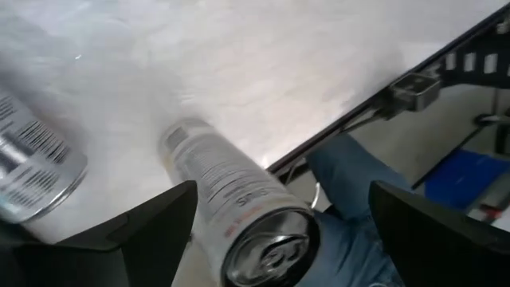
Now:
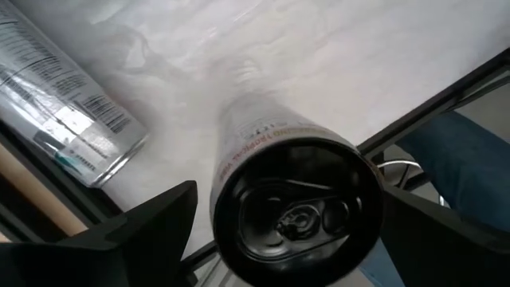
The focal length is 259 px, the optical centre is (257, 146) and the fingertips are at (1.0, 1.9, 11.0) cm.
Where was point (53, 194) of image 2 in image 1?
out of view
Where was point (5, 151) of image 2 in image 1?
out of view
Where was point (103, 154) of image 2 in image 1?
[44, 189]
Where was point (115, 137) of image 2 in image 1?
[58, 170]
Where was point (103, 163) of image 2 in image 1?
[43, 198]
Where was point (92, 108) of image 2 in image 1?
[27, 139]
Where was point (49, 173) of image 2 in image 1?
out of view
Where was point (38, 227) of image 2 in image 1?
out of view
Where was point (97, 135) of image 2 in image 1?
[35, 170]
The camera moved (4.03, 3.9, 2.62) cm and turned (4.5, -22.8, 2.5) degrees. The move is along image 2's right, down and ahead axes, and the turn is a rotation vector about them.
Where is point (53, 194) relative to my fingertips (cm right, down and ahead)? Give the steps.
Match in image 1: out of view, so can't triangulate
Depth by eye ≈ 21.8 cm
Right of the camera ≈ -17.4 cm
Down from the camera ≈ 4.2 cm
Offset = (right, down, depth) − fingertips = (-17.4, 4.2, 21.8) − (1.0, 1.9, 11.0) = (-18.4, 2.3, 10.8) cm
Between the fingers? no
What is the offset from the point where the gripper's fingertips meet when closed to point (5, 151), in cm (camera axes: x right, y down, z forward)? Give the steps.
Match in image 1: out of view, so can't triangulate
Depth by eye ≈ 20.3 cm
Right of the camera ≈ -20.0 cm
Down from the camera ≈ 0.4 cm
Offset = (right, down, depth) − fingertips = (-20.0, 0.4, 20.3) − (1.0, 1.9, 11.0) = (-21.0, -1.5, 9.3) cm
Between the fingers? no
